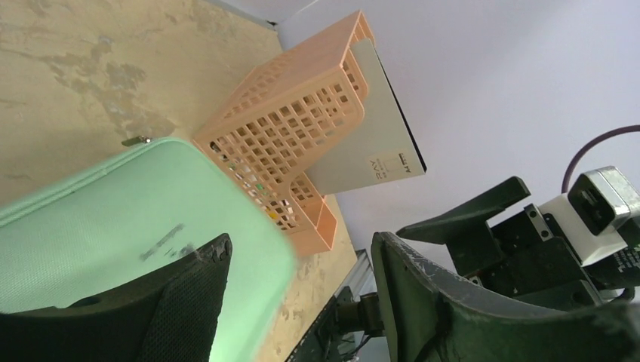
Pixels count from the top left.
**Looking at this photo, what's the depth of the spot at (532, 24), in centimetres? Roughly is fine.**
73 cm.

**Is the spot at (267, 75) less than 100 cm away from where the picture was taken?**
Yes.

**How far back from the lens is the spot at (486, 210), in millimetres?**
299 mm.

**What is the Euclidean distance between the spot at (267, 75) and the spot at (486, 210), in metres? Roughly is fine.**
0.47 m.

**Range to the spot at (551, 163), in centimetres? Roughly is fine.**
77 cm.

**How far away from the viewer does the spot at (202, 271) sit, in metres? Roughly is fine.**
0.11 m.

